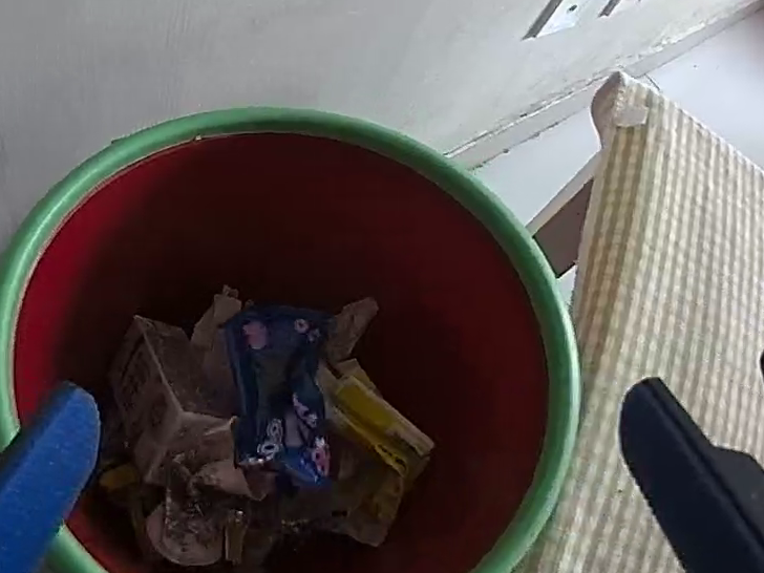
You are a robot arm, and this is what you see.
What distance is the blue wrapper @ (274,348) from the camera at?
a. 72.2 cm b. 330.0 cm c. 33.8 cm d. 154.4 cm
c. 33.8 cm
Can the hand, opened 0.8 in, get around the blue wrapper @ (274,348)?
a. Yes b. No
b. No
